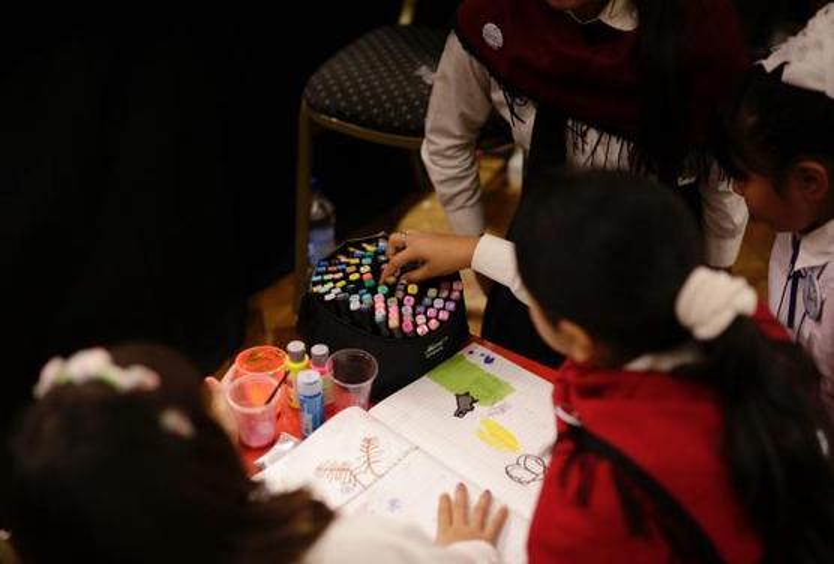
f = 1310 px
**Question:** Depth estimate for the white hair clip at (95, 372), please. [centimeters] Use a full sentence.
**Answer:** Along the camera's viewing axis, the white hair clip at (95, 372) is 115.2cm out.

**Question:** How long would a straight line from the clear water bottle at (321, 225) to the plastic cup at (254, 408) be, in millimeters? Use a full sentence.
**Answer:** The distance from the clear water bottle at (321, 225) to the plastic cup at (254, 408) is 1279mm.

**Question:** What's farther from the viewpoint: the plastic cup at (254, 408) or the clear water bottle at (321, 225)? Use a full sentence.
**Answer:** Of the two, the plastic cup at (254, 408) and the clear water bottle at (321, 225), the farther is the clear water bottle.

